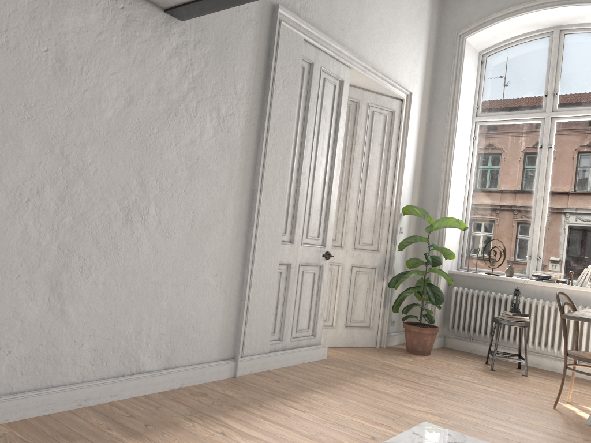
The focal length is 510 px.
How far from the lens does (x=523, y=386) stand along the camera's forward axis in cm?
469

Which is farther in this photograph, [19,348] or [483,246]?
[483,246]

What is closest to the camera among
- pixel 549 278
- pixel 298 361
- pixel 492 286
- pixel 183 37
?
pixel 183 37

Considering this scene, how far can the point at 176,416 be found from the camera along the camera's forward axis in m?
2.99

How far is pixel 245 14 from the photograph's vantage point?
3.80 m

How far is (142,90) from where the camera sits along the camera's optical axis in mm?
3170

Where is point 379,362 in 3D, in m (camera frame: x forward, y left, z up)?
(5.00, -0.82, -1.34)

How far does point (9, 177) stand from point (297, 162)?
2395 mm

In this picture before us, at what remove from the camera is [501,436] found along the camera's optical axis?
10.8ft

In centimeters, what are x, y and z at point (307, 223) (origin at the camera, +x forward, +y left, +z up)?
(465, -11, 2)

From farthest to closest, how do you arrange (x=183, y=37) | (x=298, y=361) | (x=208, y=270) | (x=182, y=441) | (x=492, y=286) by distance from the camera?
(x=492, y=286), (x=298, y=361), (x=208, y=270), (x=183, y=37), (x=182, y=441)

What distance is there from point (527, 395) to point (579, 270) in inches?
77.2

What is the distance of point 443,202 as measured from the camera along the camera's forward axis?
20.2 ft

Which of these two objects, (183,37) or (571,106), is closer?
(183,37)

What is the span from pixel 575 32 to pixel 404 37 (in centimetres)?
201

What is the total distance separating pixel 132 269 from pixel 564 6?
5251mm

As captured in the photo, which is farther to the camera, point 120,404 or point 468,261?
point 468,261

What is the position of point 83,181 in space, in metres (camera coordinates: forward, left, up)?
(2.91, 1.20, 0.25)

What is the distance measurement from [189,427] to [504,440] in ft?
6.39

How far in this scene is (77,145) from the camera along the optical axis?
2869mm

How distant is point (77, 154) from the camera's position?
287 cm

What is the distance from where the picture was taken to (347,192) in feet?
18.1

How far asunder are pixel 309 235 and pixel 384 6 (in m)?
2.60
